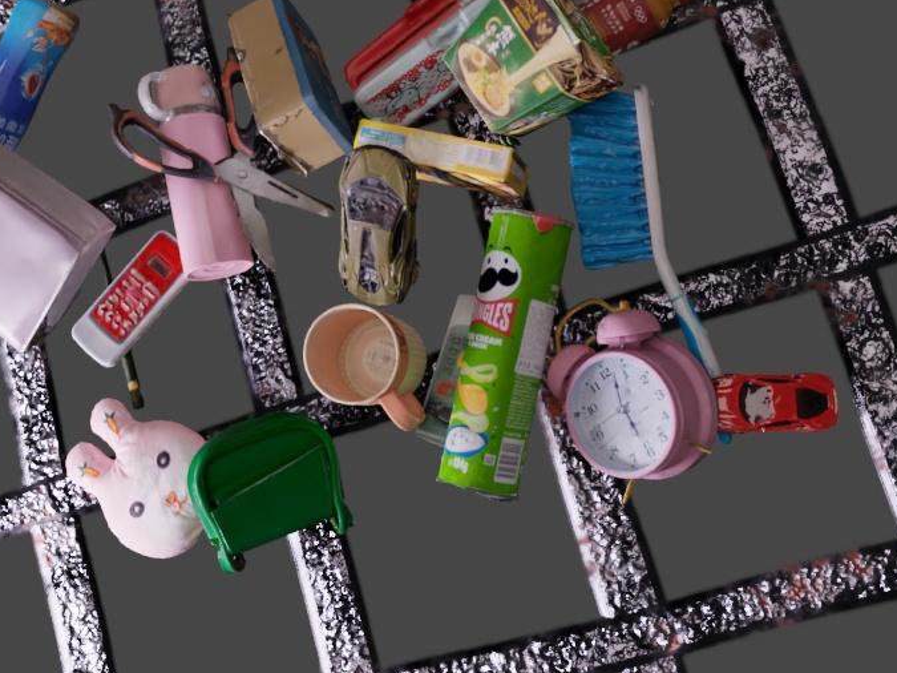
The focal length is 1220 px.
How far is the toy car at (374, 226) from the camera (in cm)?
106.5
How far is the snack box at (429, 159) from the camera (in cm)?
106.8
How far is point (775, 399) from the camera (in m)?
0.961
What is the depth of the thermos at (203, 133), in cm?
113.7
